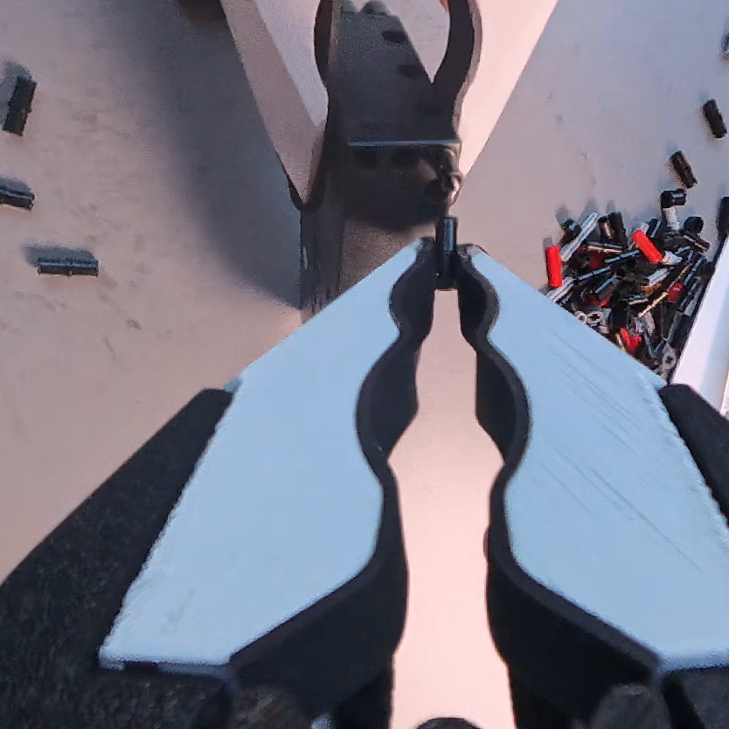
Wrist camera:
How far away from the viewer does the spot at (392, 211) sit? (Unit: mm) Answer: The camera is 137mm from the spot at (392, 211).
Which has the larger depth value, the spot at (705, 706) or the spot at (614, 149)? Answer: The spot at (614, 149), it's more distant.
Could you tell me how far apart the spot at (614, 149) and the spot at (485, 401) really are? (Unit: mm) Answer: I'd say 200mm.
